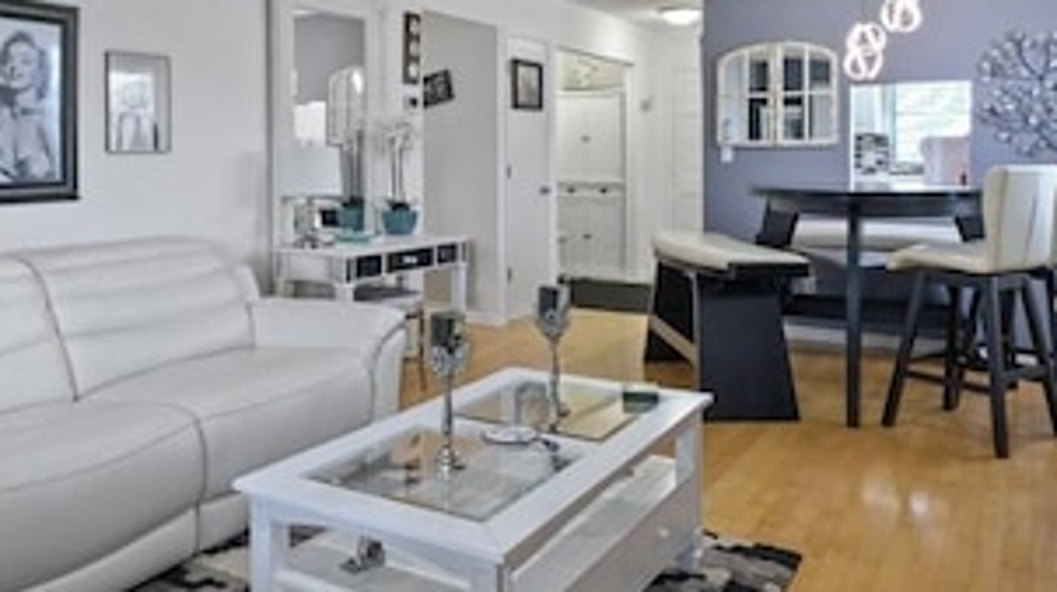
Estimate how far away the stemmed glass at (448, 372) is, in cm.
224.8
